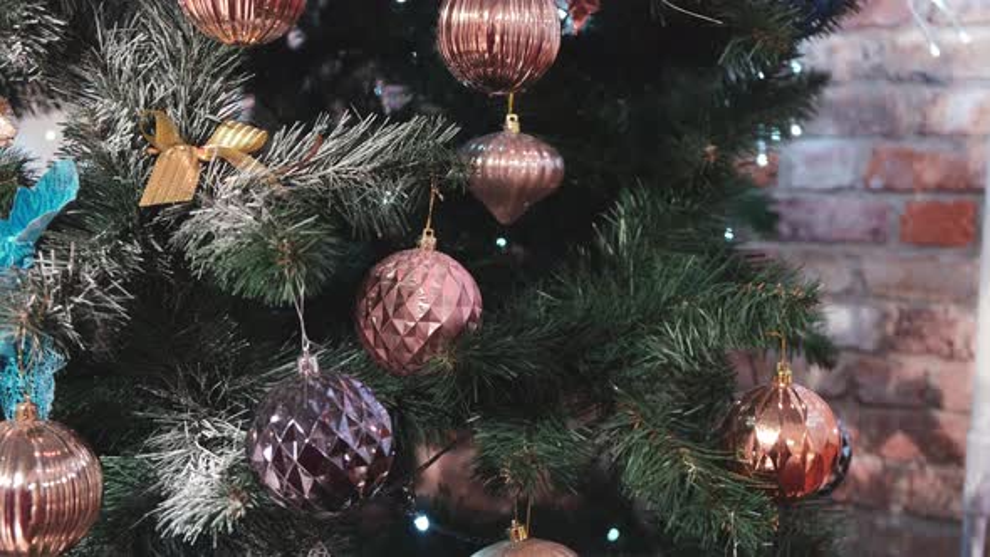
Measured along its longest side, the christmas ornament at column 416, row 306 is about 9.6 cm.
The longest visible dimension of the ornament hanging loop at column 428, row 229 is 3.9 cm.
Edge to edge, the christmas ornament at column 416, row 306 spans 5.9 cm.
Along the camera's viewing axis, the gold bow ornament at column 192, row 158 is 83.9 cm out.
